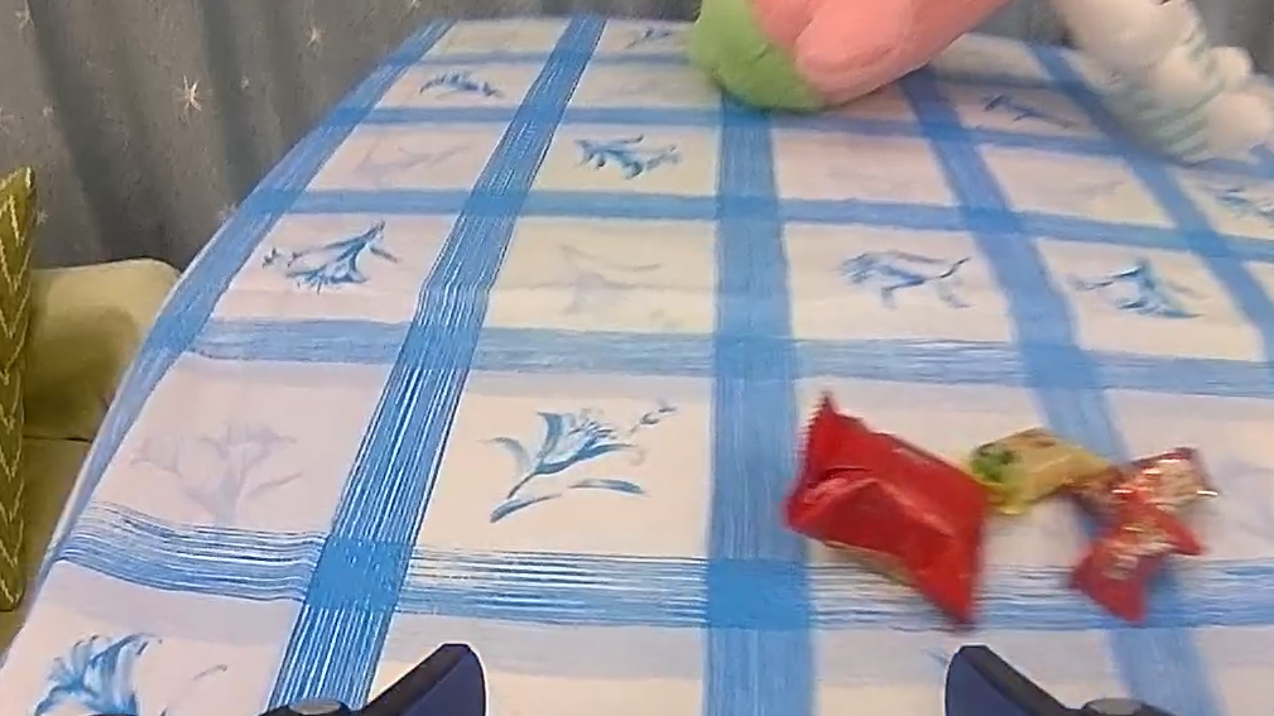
### Tap the white rabbit plush on its left side, camera view. Does the white rabbit plush end up farther or closer, relative to the large red snack packet located at <871, 495>?
Farther.

### If the large red snack packet located at <871, 495> were pushed directly toward the centre of the photo, which way would it move in the image, left or right?
Left.

### On a crowded shelf, which would be easier to squeeze into a gap, the large red snack packet located at <871, 495> or the white rabbit plush?
The large red snack packet.

### If both were moved onto an empty tray, which would take up more of its surface, the large red snack packet located at <871, 495> or the white rabbit plush?
The white rabbit plush.

### If the white rabbit plush swapped spots with whatever lies at the centre of the frame, would the white rabbit plush head left or right?
Left.

### If the large red snack packet located at <871, 495> were perfectly sharp in this shot, would any blur on the white rabbit plush come from it being in front of the focus or behind the focus?
Behind the focus.

